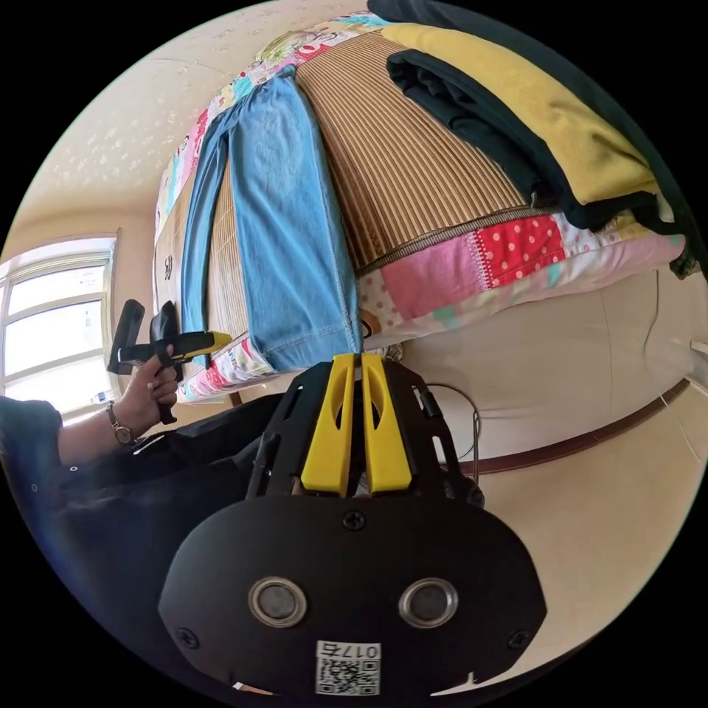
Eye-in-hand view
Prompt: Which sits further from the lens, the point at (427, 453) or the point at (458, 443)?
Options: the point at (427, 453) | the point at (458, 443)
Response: the point at (458, 443)

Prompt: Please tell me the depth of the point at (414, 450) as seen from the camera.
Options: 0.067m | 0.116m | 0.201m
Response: 0.067m

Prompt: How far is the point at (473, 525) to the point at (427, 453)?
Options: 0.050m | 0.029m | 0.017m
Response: 0.029m

